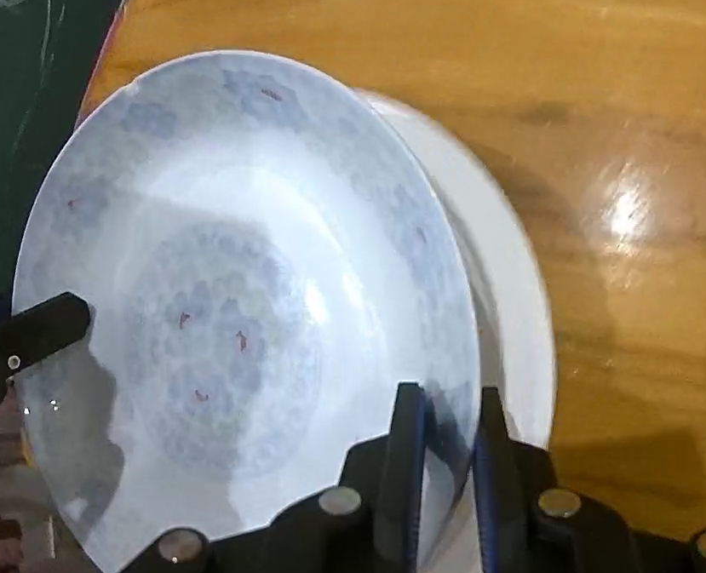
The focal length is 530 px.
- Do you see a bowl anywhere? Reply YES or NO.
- YES
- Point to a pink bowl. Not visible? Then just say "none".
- none
